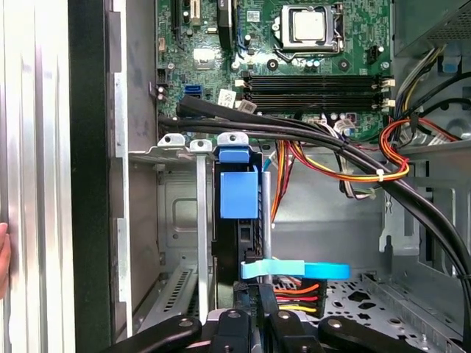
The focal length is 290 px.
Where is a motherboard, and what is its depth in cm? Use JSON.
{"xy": [285, 56], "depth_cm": 30.1}
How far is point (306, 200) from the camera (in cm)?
32.1
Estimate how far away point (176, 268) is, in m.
0.313
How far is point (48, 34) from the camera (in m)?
0.315
